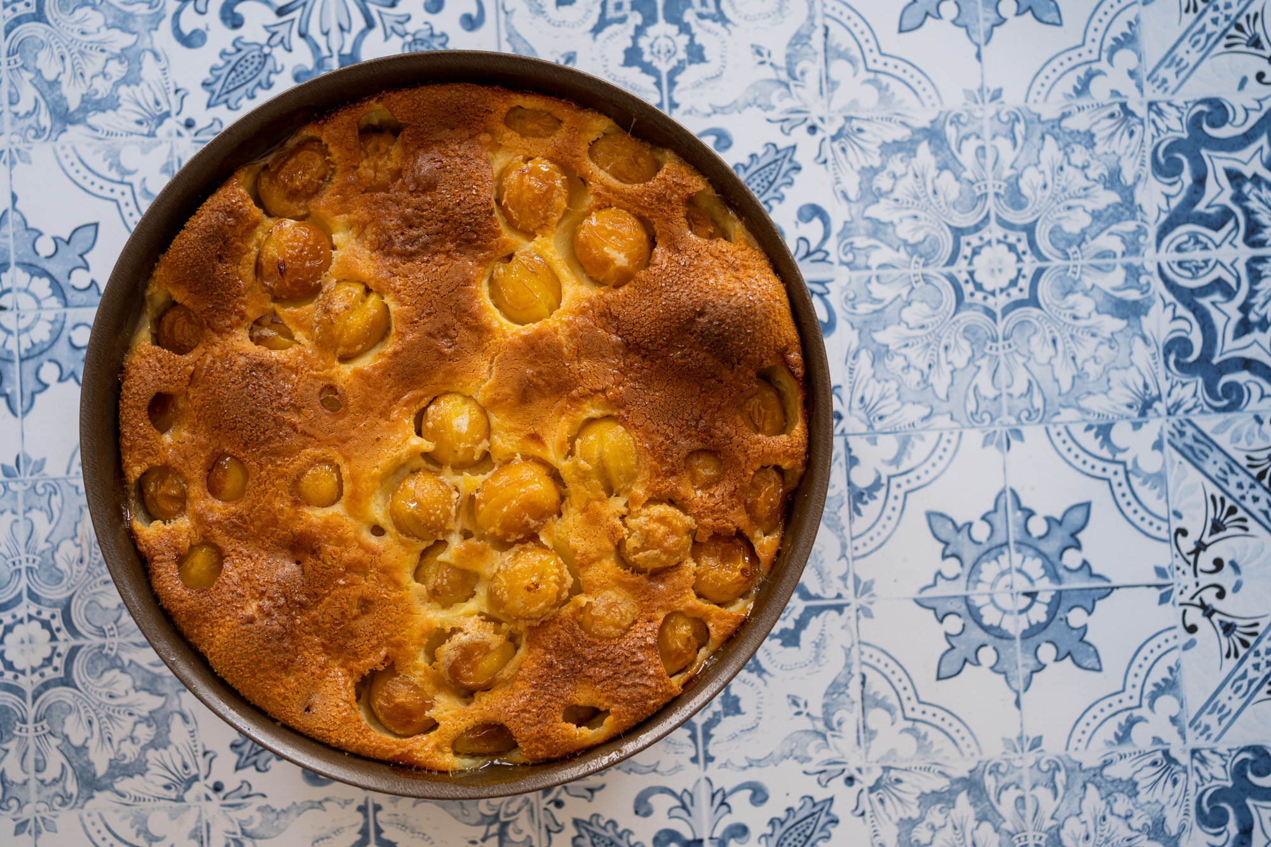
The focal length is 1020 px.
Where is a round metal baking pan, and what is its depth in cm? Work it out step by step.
Pixel: (126, 316)
Opposite edges: (207, 148), (675, 727)
Span in pixels = √((675 - 207)² + (727 - 148)²) = 744 px
Real span ≈ 26.3 cm
Distance from the camera = focal length · real span / span in pixels = 1020 · 26.3 / 744 = 36.1 cm
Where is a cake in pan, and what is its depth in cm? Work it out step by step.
Pixel: (460, 425)
Opposite edges: (180, 628), (740, 222)
Span in pixels = √((740 - 180)² + (628 - 222)²) = 692 px
Real span ≈ 24.2 cm
Distance from the camera = focal length · real span / span in pixels = 1020 · 24.2 / 692 = 35.7 cm
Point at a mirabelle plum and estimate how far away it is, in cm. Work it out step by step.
Pixel: (516, 500)
Opposite edges: (480, 528), (550, 474)
Span in pixels = √((550 - 480)² + (528 - 474)²) = 88 px
Real span ≈ 3.0 cm
Distance from the camera = focal length · real span / span in pixels = 1020 · 3.0 / 88 = 34.8 cm
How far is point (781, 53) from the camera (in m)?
0.43
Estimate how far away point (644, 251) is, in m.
0.36
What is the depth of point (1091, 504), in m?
0.45
